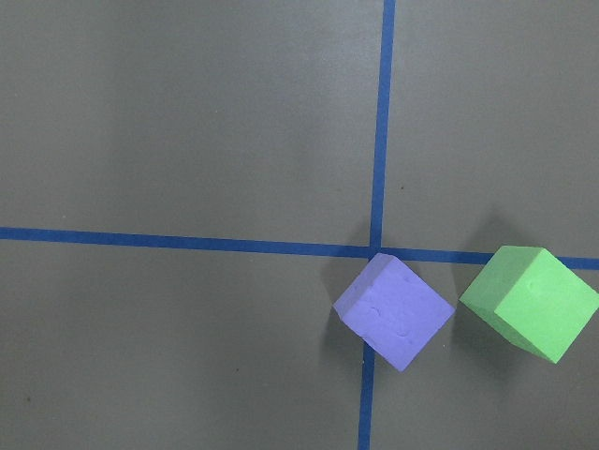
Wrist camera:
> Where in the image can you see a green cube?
(530, 302)
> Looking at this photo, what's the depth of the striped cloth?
not in the image
